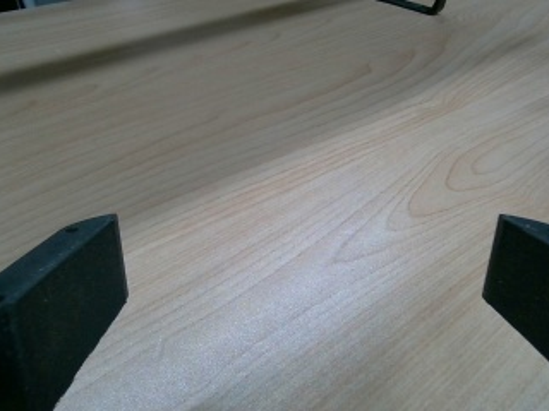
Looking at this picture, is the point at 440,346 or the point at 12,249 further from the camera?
the point at 12,249

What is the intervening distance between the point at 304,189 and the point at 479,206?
0.109m

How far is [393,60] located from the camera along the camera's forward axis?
1.323ft

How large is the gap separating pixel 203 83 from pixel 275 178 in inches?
6.30

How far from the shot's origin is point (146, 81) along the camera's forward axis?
35.6 cm

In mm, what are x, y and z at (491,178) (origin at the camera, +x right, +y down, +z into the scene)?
(147, -18, 255)

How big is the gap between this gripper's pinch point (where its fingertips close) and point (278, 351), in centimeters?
7.4

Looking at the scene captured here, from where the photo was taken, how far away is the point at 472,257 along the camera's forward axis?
204 millimetres

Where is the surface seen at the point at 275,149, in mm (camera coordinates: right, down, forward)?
(0, -41, 275)

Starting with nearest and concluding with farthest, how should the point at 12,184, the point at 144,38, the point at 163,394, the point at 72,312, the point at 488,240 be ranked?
the point at 72,312 → the point at 163,394 → the point at 488,240 → the point at 12,184 → the point at 144,38

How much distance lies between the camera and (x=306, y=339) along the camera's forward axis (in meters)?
0.166

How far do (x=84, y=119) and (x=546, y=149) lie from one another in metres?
0.362

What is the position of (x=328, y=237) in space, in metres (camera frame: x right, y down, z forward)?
(0.030, 0.018, 0.212)

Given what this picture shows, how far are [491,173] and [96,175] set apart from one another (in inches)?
10.60

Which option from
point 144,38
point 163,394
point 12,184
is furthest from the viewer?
point 144,38

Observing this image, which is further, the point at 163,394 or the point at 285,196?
the point at 285,196

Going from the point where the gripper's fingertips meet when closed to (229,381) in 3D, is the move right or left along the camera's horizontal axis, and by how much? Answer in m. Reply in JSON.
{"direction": "left", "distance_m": 0.026}

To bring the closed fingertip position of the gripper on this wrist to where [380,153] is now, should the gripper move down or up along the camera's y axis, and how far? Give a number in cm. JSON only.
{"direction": "up", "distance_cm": 4.6}

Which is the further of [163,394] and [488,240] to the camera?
[488,240]

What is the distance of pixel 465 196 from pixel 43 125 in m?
0.316

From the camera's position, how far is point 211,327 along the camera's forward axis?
16.9cm

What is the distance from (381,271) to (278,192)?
0.267 ft

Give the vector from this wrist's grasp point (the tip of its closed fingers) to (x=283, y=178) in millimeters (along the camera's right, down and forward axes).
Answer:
(-1, -25, 136)

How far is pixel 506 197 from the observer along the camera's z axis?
0.790ft

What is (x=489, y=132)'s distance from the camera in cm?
29.9

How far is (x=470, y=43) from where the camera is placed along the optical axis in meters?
0.448

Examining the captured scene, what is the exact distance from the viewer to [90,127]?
11.48 inches
